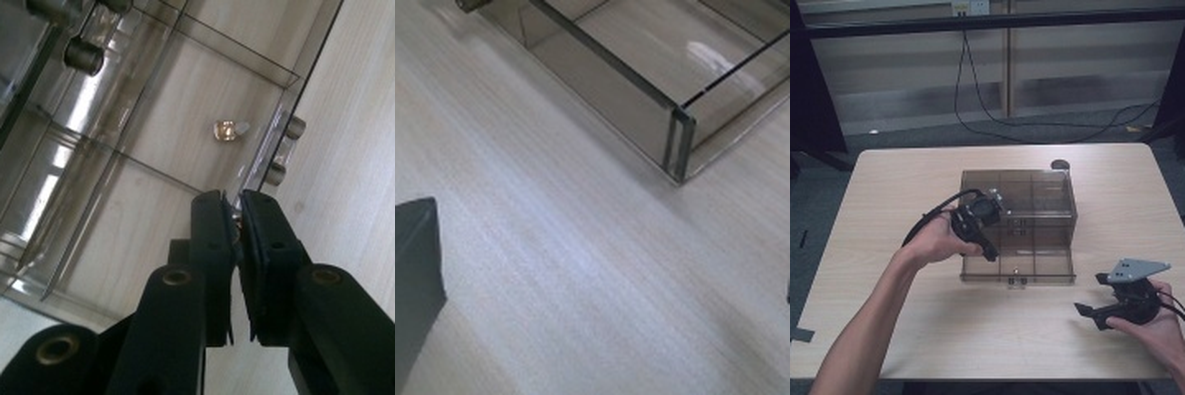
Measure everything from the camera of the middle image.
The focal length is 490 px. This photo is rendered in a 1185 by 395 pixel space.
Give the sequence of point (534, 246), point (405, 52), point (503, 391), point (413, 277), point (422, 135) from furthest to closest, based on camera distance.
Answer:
point (405, 52), point (422, 135), point (534, 246), point (503, 391), point (413, 277)

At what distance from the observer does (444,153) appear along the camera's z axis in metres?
0.155

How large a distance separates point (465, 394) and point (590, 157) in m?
0.077

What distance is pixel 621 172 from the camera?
0.150 meters

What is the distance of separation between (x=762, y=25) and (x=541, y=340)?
5.49 inches

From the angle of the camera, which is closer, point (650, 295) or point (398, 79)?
point (650, 295)

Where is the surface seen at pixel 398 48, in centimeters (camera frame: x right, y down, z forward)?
(-7.4, -5.7, 18.1)

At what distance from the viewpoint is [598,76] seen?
14.5 cm

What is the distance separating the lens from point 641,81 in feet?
0.425

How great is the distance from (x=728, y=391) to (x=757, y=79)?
0.089 m

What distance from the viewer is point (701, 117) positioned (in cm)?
13.6

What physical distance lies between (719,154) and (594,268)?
0.055 m

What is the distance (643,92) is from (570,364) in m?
0.073

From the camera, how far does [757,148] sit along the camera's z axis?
6.08 inches

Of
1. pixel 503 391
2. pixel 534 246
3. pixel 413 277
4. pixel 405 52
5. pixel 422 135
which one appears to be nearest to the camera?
pixel 413 277

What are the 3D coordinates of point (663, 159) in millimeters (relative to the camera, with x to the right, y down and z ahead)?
(21, -11, 145)

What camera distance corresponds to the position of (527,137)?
0.158 meters

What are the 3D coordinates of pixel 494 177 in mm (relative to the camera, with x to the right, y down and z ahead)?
(-31, -6, 150)

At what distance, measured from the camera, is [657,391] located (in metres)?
0.118

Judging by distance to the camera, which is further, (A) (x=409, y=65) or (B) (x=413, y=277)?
(A) (x=409, y=65)

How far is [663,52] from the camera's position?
17.7 cm

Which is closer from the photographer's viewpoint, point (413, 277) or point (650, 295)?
point (413, 277)

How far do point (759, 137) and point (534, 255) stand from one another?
8.1 cm
